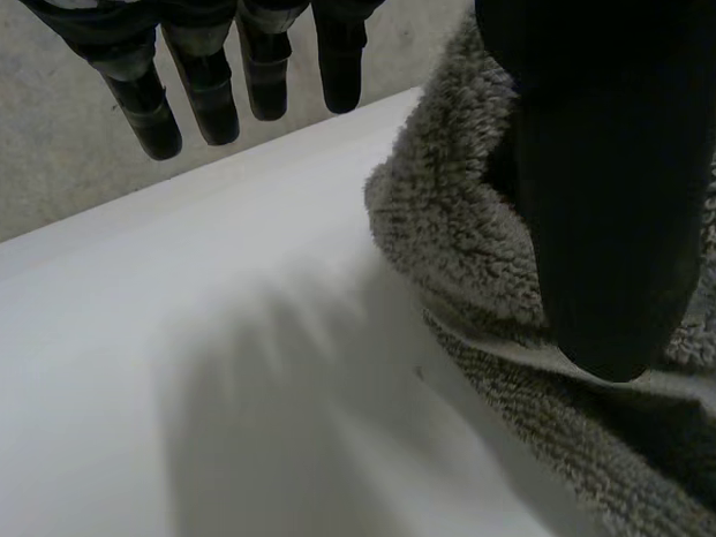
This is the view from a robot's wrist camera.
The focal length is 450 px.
Query: In this photo, does the spot at (339,347) lie less than 50cm from the point the shot was taken from?
Result: Yep
Query: Looking at this photo, is the spot at (10,101) farther from the camera than the spot at (378,54)?
Result: Nope
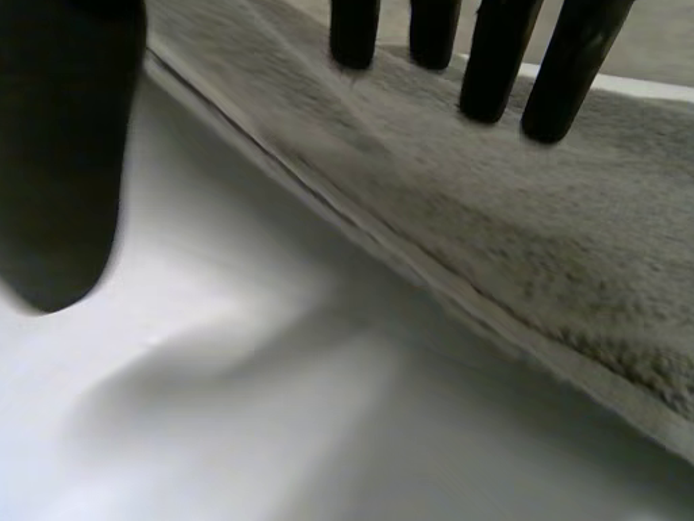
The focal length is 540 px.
Query: In this photo, does the spot at (674,53) lie less than 100cm from the point the shot was taken from?
Result: Yep
Query: Looking at this photo, is the spot at (663,34) farther from the camera than the spot at (299,6)?
Result: Nope
